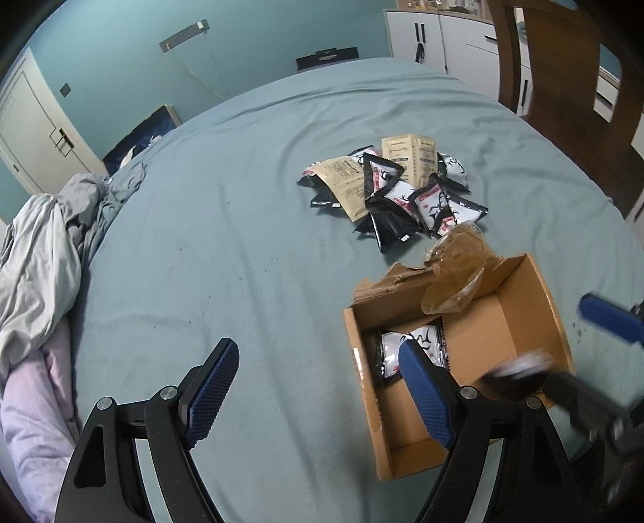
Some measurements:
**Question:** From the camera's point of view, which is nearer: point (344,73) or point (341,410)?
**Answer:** point (341,410)

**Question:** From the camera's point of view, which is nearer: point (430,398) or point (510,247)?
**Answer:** point (430,398)

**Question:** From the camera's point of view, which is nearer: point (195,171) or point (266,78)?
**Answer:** point (195,171)

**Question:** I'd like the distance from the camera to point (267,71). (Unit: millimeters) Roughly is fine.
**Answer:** 1226

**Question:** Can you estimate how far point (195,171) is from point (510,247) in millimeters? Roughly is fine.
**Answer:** 588

